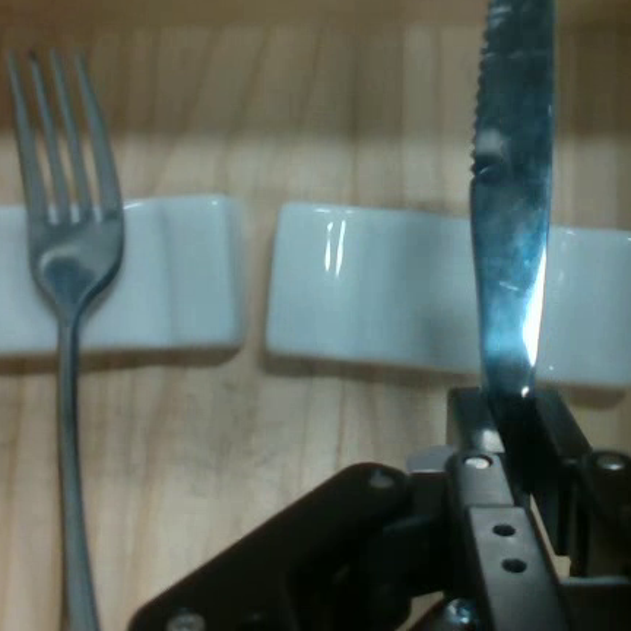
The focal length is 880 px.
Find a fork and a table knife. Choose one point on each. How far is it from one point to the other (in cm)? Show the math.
Fork: at (64, 244), depth ≈ 26.1 cm
Table knife: at (513, 165), depth ≈ 17.1 cm
Difference across the image ≈ 11.7 cm
Depth difference = 26.1 − 17.1 = 9.0 cm
Straight-line distance = √(difference across the image² + depth difference²) = √(11.7² + 9.0²) = 14.8 cm
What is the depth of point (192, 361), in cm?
27.1
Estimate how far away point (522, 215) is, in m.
0.17
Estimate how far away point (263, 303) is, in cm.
27.0
